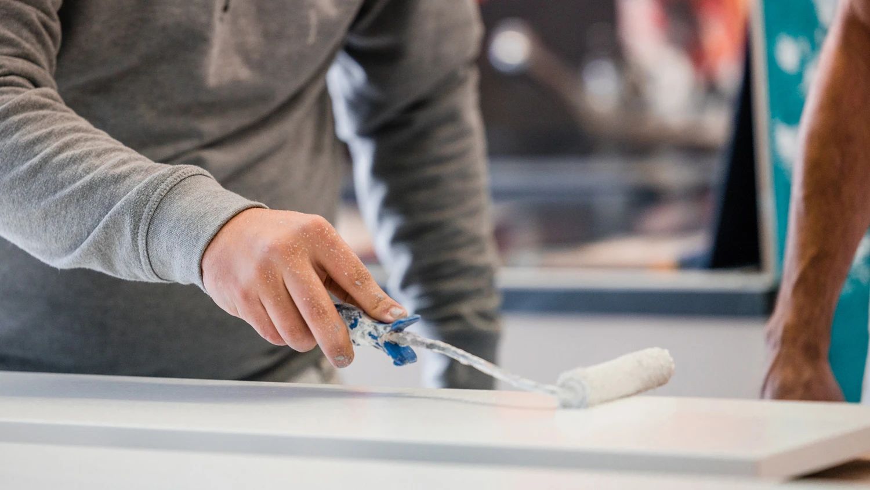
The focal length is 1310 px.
Question: Give me the longest visible dimension of the ribbed cuff seen at column 189, row 226. Use mm. Reply in plain English.
Answer: I'd say 91 millimetres.

Question: Along the viewing direction, how far away is the white roller sleeve seen at column 615, row 378 (mm)? Reply in plain English.
Answer: Close to 1034 millimetres.

